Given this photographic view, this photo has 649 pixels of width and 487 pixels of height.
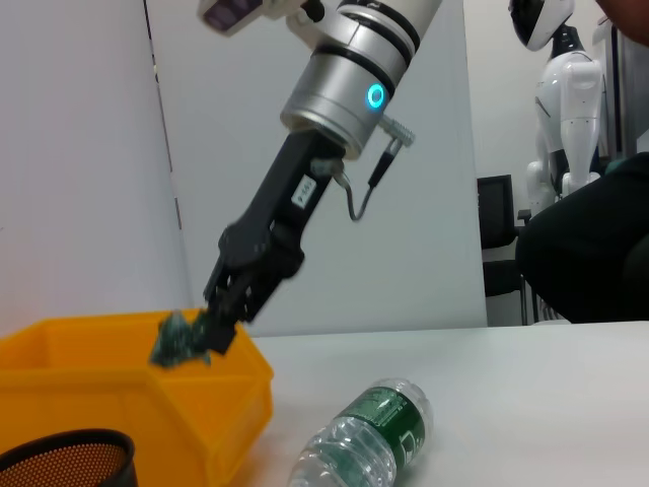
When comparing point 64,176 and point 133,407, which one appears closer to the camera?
point 133,407

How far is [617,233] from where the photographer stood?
104.2 cm

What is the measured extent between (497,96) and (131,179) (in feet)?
6.992

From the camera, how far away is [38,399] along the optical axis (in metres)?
0.419

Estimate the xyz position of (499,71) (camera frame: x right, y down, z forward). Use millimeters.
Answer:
(737, -711, 2529)

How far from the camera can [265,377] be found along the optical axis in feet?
1.649

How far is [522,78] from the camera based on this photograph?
8.247ft

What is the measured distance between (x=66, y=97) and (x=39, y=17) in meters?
0.076

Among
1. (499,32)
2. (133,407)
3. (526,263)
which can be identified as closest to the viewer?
(133,407)

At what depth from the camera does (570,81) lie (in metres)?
1.642

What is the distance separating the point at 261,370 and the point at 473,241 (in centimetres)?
34.9

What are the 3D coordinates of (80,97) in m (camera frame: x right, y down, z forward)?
(-0.242, -0.152, 0.636)

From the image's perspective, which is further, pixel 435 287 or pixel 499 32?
pixel 499 32

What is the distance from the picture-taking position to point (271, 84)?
0.759 meters

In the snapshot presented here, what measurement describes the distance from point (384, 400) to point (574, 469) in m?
0.139

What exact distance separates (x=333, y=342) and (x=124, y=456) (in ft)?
1.499

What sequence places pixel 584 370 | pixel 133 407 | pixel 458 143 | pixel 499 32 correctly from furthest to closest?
1. pixel 499 32
2. pixel 458 143
3. pixel 584 370
4. pixel 133 407

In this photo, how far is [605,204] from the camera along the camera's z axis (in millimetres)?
1080

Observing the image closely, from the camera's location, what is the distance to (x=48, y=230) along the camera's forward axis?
22.70 inches

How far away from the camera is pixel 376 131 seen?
29.27 inches

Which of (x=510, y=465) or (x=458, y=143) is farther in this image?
(x=458, y=143)

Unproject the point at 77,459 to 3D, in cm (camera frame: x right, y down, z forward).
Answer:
(-13.3, 11.8, 34.6)

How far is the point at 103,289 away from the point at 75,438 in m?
0.325
